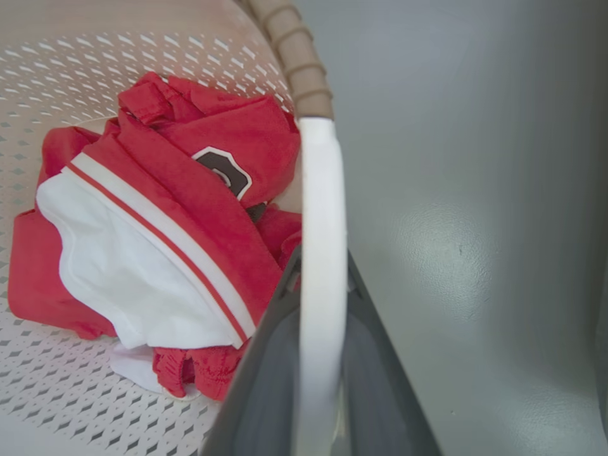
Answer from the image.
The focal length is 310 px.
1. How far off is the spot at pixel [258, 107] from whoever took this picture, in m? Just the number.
0.160
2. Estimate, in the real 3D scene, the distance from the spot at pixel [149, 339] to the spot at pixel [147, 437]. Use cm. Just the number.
5.3
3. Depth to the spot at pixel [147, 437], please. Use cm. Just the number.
17.0
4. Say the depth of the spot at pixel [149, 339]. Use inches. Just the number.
7.4
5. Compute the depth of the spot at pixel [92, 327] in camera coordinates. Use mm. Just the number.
232
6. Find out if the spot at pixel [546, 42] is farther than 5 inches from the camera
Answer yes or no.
Yes.
